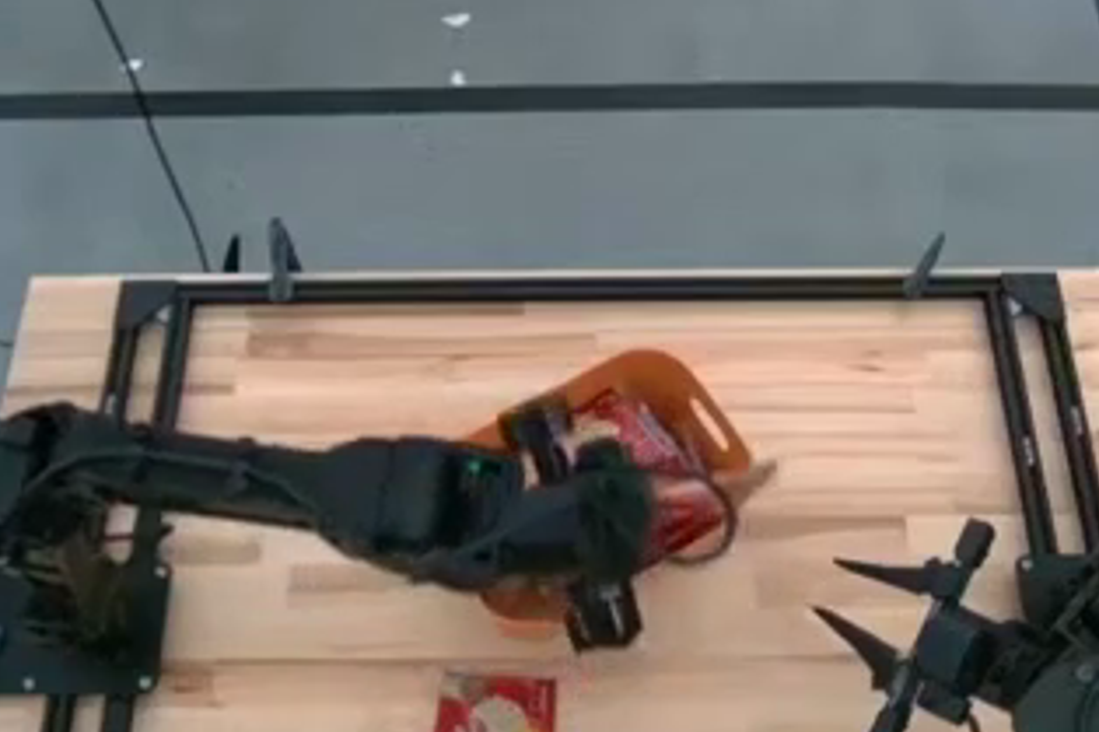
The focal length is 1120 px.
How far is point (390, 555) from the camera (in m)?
0.636
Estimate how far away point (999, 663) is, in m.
0.780
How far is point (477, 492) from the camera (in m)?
0.671
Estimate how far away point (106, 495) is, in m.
0.642
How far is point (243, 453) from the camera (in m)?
0.648
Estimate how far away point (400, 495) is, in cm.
63.8
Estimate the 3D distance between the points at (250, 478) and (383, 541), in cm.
8.6
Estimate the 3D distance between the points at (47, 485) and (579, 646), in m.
0.357
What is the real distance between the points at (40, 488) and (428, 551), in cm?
22.3
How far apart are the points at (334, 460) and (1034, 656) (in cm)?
49.8
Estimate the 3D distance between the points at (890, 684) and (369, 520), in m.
0.418
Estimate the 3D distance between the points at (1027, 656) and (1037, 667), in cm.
1.0
